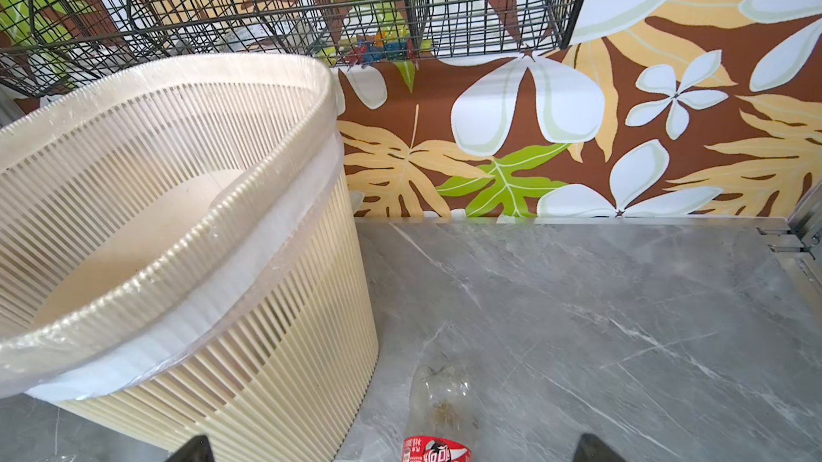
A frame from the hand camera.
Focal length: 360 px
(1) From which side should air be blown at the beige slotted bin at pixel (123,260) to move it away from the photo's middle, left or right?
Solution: right
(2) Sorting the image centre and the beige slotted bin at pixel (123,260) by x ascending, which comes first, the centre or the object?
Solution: the object
